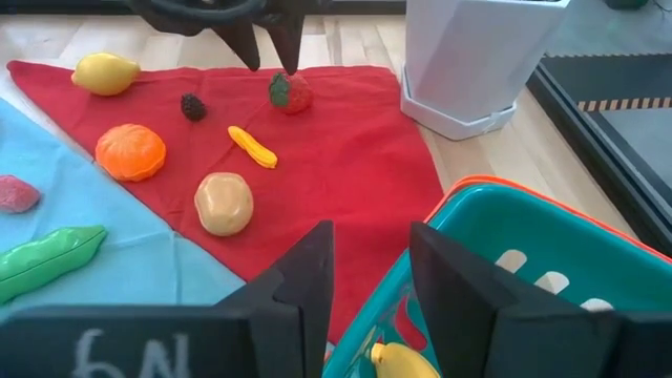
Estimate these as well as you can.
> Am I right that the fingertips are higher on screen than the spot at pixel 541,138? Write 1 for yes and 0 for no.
0.
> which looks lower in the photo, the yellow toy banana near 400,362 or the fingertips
In the photo, the yellow toy banana near 400,362 appears lower than the fingertips.
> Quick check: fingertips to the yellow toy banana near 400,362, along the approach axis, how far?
Around 0.053 m to go.
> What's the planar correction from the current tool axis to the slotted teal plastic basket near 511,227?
Move the gripper 0.100 m right and 0.042 m down.
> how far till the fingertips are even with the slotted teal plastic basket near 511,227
Looks like 0.093 m.
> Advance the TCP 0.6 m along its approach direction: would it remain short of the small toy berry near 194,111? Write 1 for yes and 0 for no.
0
